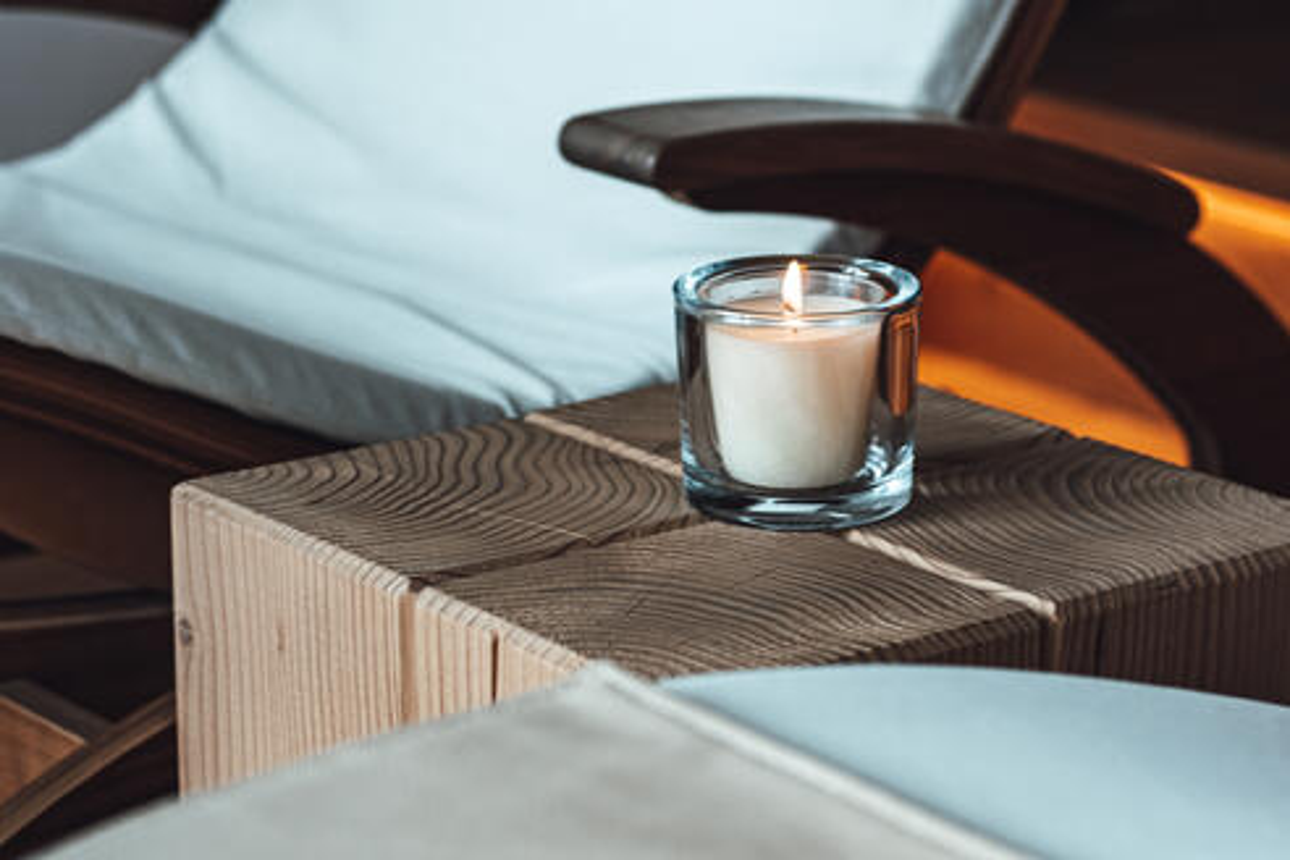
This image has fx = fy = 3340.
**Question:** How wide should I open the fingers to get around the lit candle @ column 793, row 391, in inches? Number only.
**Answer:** 2.1

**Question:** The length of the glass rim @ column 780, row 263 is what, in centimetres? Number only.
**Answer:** 8.3

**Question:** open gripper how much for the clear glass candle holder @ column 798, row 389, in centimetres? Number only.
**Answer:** 7.7

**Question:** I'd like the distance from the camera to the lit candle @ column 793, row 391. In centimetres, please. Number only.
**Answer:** 109.3

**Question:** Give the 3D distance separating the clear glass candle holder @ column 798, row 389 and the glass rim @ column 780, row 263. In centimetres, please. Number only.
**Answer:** 7.0

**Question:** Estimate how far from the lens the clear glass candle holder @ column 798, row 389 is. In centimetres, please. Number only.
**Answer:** 109.4

